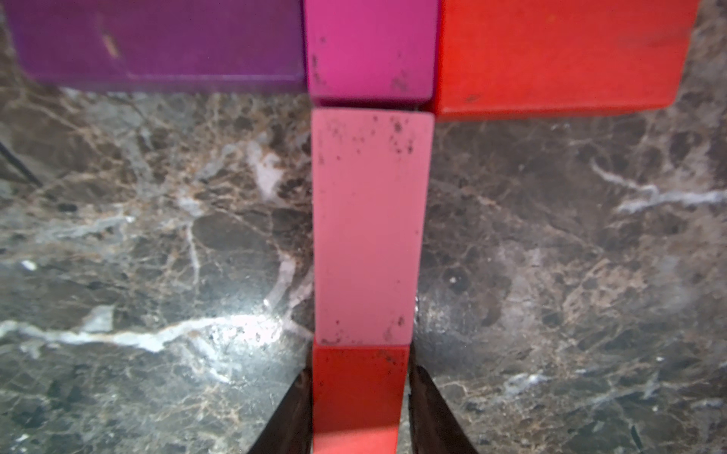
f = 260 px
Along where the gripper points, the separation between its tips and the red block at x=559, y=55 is 0.7 cm.
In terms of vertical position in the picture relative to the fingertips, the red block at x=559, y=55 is further up.
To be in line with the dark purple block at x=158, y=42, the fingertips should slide 4.3 cm to the left.
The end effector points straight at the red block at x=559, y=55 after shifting 4.5 cm to the right and 9.6 cm up.
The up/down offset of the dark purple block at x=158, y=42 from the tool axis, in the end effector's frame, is 9.7 cm up.
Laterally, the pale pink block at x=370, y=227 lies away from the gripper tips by 0.2 cm to the right.
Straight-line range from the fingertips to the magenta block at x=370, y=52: 9.6 cm.
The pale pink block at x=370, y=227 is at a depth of 6.6 cm.
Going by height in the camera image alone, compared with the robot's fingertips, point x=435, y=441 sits lower.
